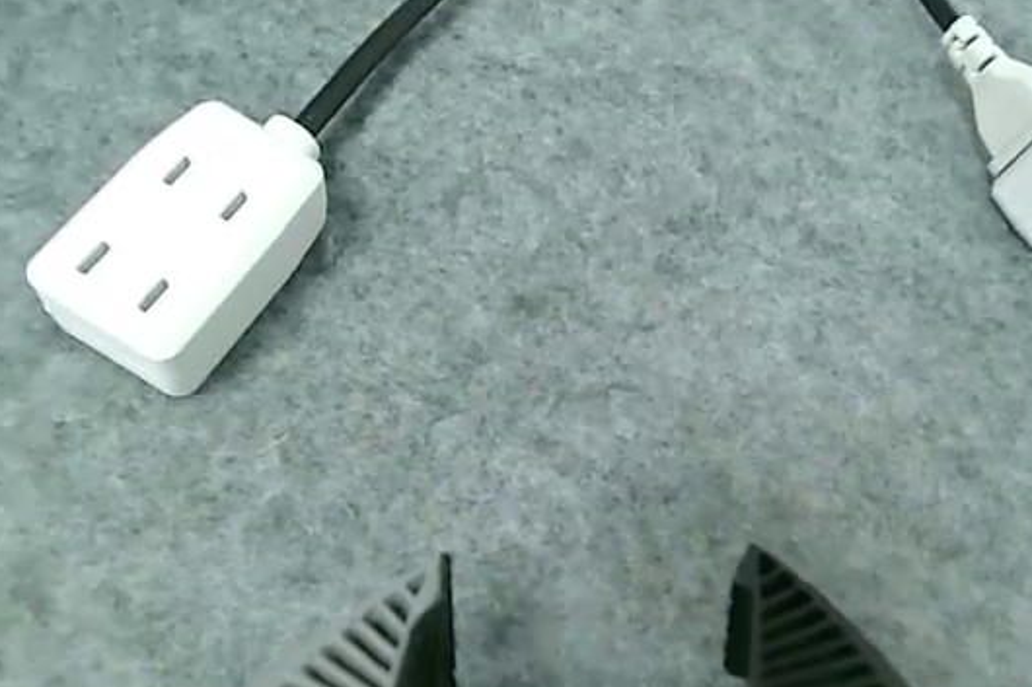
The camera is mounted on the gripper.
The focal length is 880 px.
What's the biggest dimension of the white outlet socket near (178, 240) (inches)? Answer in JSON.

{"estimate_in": 2.0}

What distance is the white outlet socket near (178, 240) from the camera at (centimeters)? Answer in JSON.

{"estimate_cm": 13.9}

